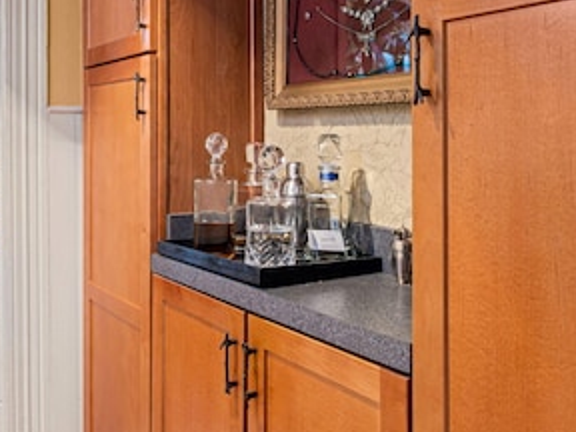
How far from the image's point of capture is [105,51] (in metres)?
1.89

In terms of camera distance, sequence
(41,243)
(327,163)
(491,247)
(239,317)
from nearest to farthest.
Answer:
(491,247) → (239,317) → (327,163) → (41,243)

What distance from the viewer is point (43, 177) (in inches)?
80.0

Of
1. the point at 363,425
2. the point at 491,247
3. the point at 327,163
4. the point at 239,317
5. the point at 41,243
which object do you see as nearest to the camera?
the point at 491,247

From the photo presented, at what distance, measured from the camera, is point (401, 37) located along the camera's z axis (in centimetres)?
150

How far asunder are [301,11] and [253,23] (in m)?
0.16

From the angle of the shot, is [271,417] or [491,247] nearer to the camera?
[491,247]

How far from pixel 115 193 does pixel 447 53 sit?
1220 millimetres

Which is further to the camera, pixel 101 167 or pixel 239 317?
pixel 101 167

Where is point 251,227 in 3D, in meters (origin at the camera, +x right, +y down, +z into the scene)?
(-0.09, 0.02, 1.47)

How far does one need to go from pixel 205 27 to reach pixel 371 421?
1105 millimetres

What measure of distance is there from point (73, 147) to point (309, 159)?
0.81 m

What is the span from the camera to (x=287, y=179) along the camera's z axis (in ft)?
5.22

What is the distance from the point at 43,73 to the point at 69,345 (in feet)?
2.90

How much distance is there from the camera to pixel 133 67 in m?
1.74

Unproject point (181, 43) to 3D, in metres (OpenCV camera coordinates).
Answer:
(-0.28, -0.46, 1.69)

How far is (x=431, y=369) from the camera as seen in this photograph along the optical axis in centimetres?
97

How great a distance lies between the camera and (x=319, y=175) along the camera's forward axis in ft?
5.64

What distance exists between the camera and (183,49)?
66.9 inches

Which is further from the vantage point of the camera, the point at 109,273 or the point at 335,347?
the point at 109,273

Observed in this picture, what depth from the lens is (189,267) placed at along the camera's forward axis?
1.53 metres

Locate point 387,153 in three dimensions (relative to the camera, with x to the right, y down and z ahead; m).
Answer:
(0.23, -0.15, 1.59)

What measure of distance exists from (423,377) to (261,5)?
3.98 feet
